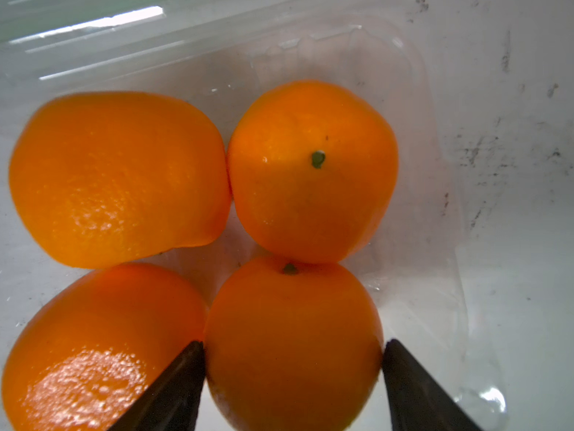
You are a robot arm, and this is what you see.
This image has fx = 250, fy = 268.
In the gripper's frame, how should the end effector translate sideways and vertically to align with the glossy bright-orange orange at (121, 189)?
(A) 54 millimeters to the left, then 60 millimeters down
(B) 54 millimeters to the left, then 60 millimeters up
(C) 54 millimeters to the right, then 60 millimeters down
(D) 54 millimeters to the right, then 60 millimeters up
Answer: (B)
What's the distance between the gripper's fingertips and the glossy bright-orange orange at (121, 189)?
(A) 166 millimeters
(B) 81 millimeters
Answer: (B)
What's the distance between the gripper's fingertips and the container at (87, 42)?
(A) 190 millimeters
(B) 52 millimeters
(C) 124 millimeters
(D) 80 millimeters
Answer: (A)
